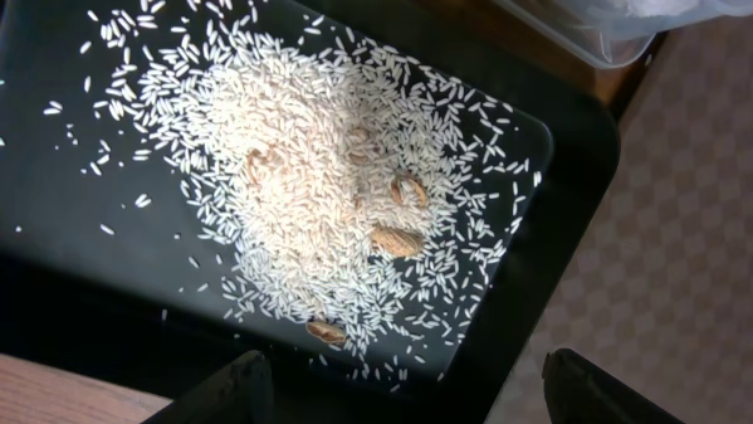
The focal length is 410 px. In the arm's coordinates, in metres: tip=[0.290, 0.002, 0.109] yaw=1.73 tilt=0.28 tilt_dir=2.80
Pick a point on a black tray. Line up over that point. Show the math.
Black tray: at (82, 327)
Where the gripper would land: (372, 247)
Error right in the image ~ -0.132 m
Error up in the image ~ -0.032 m
Image right, in the arm's axes = (cos(yaw), sin(yaw)) = (cos(1.73), sin(1.73)) = (-0.159, 0.987)
Image up, in the arm's axes = (-sin(yaw), cos(yaw)) = (-0.987, -0.159)
Move = error right * image right + error up * image up = -0.132 * (-0.159, 0.987) + (-0.032) * (-0.987, -0.159) = (0.053, -0.125) m
Goal = tip + move = (0.290, 0.002) + (0.053, -0.125) = (0.343, -0.123) m
Distance to move = sqrt(0.053**2 + (-0.125)**2) = 0.136 m
Lined up to begin with (within 0.02 m)? 0.136 >= 0.02, so no
